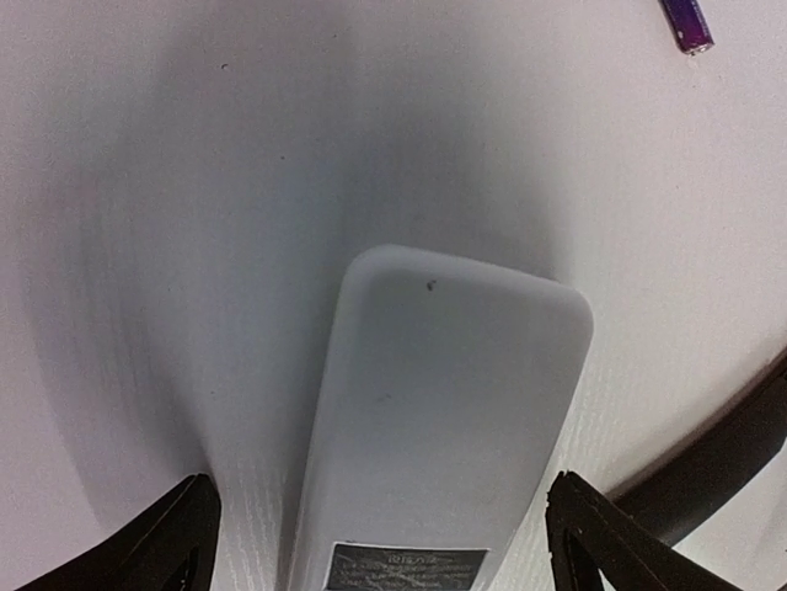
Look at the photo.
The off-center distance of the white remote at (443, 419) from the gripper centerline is 12mm right.
